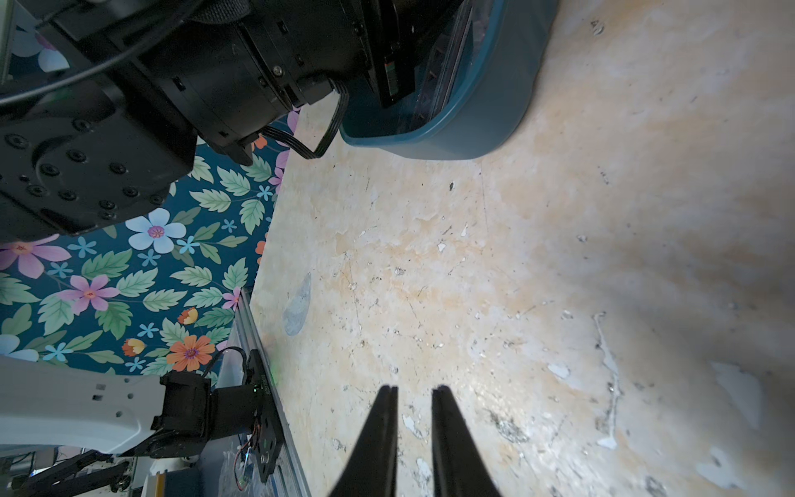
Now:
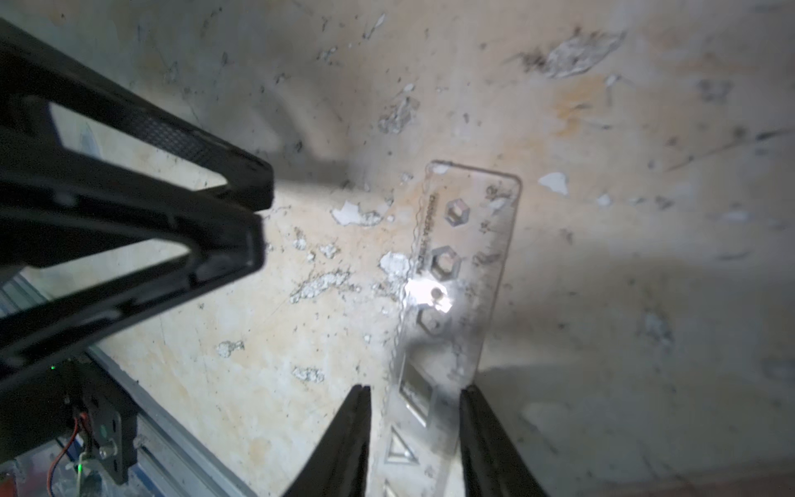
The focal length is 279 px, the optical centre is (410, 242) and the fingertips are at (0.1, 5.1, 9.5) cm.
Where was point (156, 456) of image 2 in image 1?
[284, 477]
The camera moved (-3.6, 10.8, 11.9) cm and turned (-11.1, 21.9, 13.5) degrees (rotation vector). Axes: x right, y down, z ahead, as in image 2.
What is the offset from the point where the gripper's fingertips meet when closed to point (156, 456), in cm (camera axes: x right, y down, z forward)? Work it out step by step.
In image 1: (284, 477)
Lens distortion: small, but non-square pixels can throw off triangulation
Estimated depth ≈ 21.3 cm
Right of the camera ≈ -19.5 cm
Down from the camera ≈ 15.3 cm
From the fingertips = (right, down, depth) − fingertips = (-19.5, 15.3, 21.3) − (0.1, 5.1, 9.5) = (-19.6, 10.2, 11.8) cm
Would closing now pinch that exact spot? no
